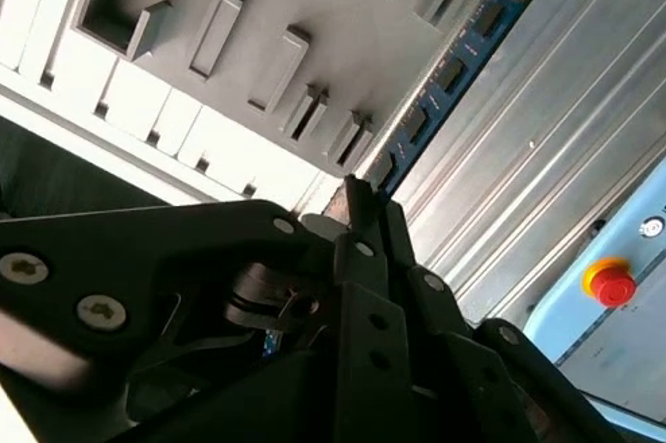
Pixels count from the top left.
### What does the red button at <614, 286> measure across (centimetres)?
The red button at <614, 286>: about 3.0 cm.

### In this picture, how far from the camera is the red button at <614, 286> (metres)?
Maybe 0.385 m.

